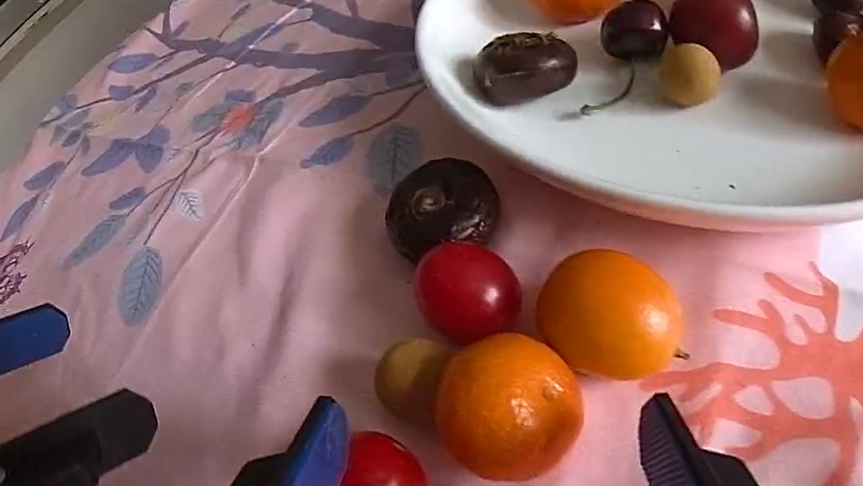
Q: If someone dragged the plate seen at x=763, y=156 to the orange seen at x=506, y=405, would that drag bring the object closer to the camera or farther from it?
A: closer
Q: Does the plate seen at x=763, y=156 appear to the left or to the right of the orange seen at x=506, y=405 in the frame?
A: right
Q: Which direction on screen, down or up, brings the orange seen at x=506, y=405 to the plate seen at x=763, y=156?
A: up
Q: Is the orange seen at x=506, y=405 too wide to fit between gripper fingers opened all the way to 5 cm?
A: no
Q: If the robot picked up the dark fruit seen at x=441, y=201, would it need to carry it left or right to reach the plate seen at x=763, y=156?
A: right
